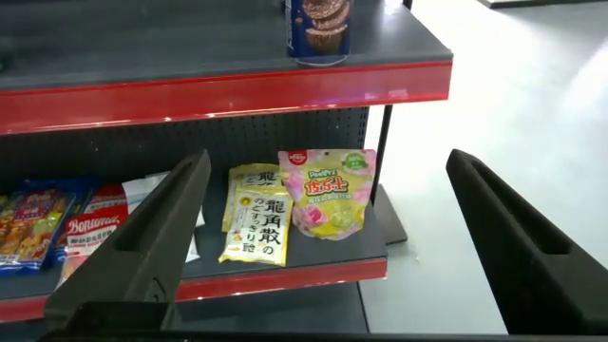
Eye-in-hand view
Point to a pink-green bag, then give the depth in millimetres. Answer: [328, 190], 601 millimeters
Pixel [580, 141] and the yellow bag at [258, 223]: which is further from the camera? Answer: pixel [580, 141]
